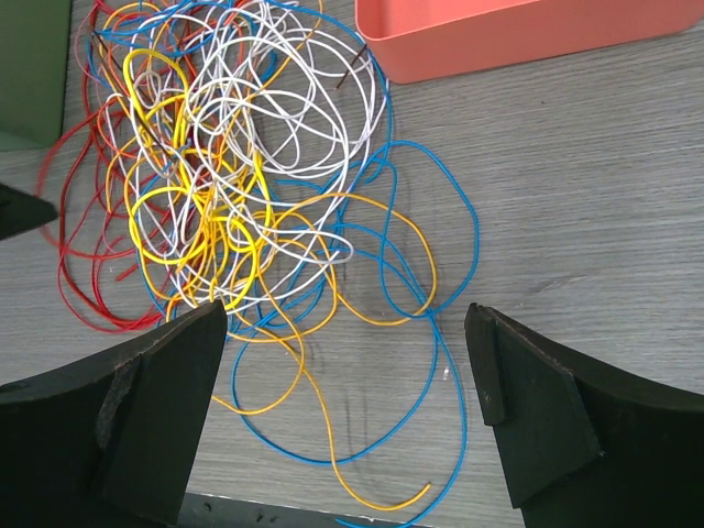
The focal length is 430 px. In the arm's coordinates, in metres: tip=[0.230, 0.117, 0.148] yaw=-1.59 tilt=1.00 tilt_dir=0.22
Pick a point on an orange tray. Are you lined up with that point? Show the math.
Orange tray: at (421, 39)
Where the gripper would land if lowered vertically: (421, 309)
Offset right in the image: about 0.012 m
Offset up in the image: about 0.144 m
Image right, in the arm's axes = (cos(yaw), sin(yaw)) = (cos(-1.59), sin(-1.59)) = (-0.019, -1.000)
Image up, in the arm's axes = (-sin(yaw), cos(yaw)) = (1.000, -0.019)
Move = offset right * image right + offset up * image up = 0.012 * (-0.019, -1.000) + 0.144 * (1.000, -0.019) = (0.144, -0.015) m
New position = tip + move = (0.230, 0.117) + (0.144, -0.015) = (0.374, 0.102) m
Length of the move = sqrt(0.144^2 + (-0.015)^2) = 0.145 m
Lined up (within 0.02 m)? 0.145 >= 0.02, so no
